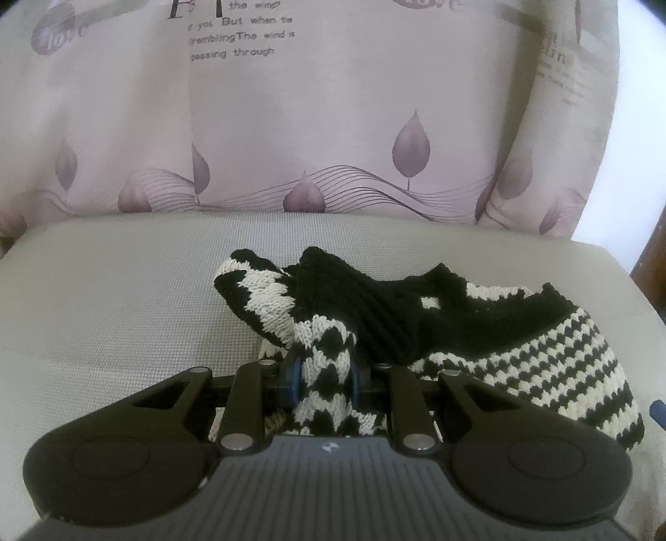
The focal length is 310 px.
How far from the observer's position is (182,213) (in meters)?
0.396

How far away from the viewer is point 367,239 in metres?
0.375

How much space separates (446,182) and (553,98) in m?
0.206

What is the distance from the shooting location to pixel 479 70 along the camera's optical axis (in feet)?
0.955

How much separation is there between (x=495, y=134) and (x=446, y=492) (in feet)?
1.437

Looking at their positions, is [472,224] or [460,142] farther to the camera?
[472,224]

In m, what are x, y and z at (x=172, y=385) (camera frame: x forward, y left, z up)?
(0.081, 0.047, -0.033)

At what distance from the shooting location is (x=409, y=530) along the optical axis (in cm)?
3.7

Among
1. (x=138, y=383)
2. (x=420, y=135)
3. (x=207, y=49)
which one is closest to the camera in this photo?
(x=138, y=383)

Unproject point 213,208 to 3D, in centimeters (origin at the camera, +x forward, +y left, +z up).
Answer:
(39.7, 15.6, 9.1)

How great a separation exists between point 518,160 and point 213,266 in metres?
0.416

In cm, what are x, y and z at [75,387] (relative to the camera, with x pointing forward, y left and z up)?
(18.7, 21.6, -9.5)

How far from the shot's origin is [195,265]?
315mm

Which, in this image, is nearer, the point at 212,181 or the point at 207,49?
the point at 207,49

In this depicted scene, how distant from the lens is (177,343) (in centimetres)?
23.6

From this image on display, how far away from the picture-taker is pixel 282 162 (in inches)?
14.24

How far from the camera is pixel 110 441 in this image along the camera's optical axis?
0.050m

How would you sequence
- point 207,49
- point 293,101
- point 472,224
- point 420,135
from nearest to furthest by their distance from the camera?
point 207,49, point 293,101, point 420,135, point 472,224

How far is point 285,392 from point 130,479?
0.177 feet

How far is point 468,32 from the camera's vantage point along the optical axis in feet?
0.847

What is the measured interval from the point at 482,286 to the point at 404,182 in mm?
181

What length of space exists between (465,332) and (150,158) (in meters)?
0.428

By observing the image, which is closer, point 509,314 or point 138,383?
point 138,383
